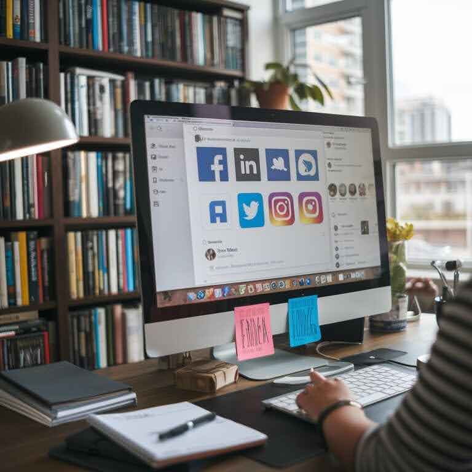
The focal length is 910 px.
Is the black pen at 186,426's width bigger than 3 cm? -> No
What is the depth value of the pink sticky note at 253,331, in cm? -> It's 182 cm away.
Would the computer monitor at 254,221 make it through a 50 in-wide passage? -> Yes
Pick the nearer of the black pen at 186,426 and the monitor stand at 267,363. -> Going with the black pen.
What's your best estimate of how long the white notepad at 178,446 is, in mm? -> My estimate is 283 mm.
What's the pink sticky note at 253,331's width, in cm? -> Probably around 7 cm.
